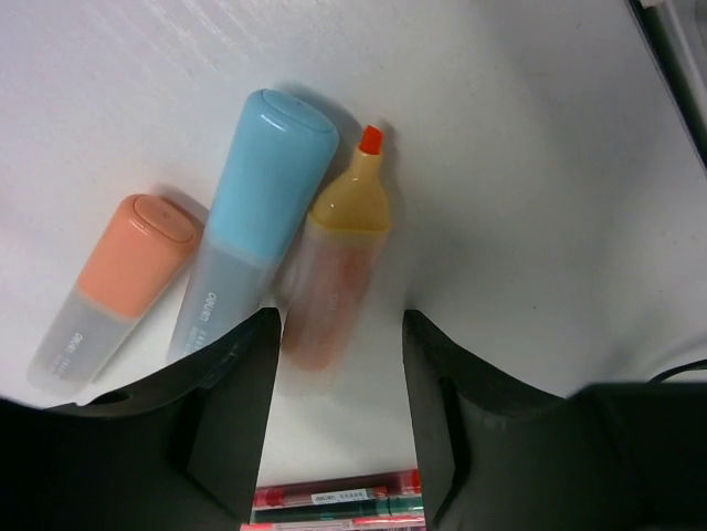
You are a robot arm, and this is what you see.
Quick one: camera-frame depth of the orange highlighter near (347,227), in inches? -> 4.7 in.
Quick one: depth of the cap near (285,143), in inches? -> 4.2 in.
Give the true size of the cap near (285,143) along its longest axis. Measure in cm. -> 4.5 cm.
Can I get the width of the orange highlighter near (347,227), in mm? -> 23 mm.
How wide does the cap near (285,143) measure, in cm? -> 2.4 cm.
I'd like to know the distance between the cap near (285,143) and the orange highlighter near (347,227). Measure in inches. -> 1.1 in.
